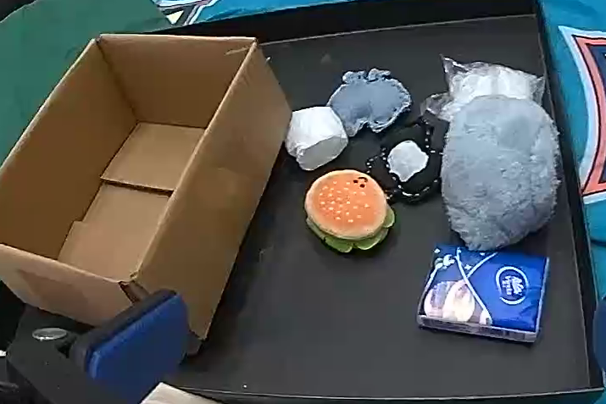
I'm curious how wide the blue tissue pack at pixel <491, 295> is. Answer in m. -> About 0.069 metres
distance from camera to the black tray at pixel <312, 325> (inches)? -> About 15.1 inches
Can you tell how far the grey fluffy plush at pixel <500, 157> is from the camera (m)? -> About 0.358 metres
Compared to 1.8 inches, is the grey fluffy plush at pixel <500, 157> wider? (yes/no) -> Yes
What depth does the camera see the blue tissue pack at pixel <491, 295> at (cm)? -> About 35.6 centimetres
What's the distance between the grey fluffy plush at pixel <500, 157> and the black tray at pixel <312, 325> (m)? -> About 0.157 metres
